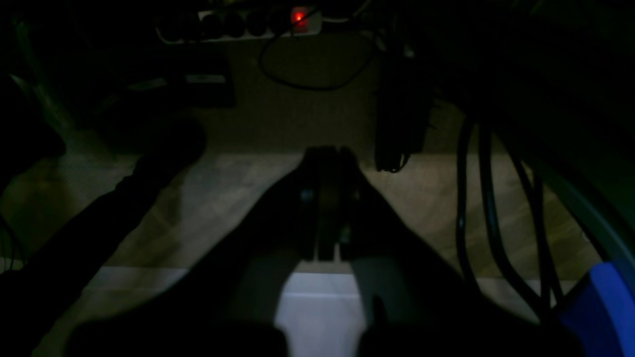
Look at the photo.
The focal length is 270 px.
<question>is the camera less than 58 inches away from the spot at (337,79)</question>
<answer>yes</answer>
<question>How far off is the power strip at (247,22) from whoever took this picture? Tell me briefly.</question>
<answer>Its depth is about 18.6 inches.</answer>
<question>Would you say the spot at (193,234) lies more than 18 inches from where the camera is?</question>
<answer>yes</answer>
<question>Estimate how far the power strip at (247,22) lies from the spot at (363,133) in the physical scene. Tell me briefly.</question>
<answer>Roughly 15.0 inches in a straight line.</answer>
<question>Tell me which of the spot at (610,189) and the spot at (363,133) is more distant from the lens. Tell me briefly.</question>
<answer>The spot at (363,133), I'd say.</answer>
